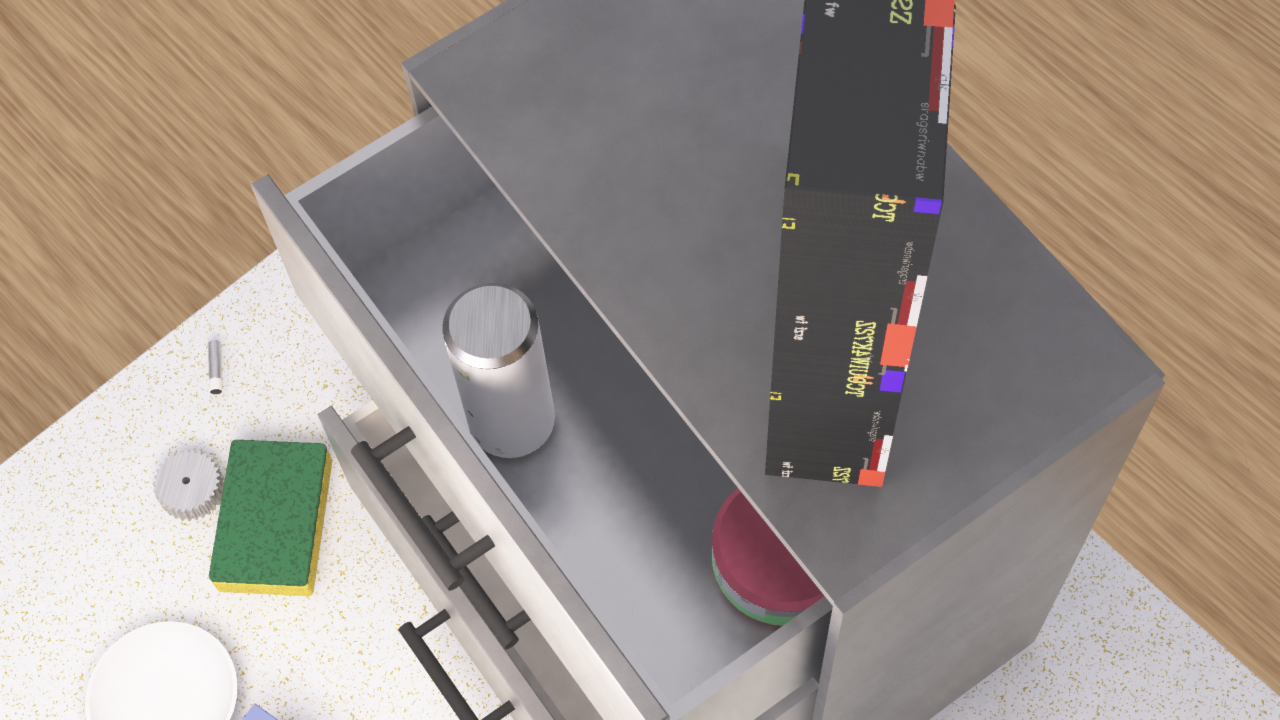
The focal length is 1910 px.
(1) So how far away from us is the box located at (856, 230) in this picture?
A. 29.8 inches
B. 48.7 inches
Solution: A
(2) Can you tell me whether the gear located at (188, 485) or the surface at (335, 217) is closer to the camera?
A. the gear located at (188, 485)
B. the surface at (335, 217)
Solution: B
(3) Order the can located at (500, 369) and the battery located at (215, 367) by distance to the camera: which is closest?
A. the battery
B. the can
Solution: B
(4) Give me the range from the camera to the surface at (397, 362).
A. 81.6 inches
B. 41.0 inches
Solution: B
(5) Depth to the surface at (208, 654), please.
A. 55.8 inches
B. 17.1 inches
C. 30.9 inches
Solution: A
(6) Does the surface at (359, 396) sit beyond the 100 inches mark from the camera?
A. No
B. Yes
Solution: A
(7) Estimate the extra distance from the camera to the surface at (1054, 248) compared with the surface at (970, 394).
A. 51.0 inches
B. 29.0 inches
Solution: A
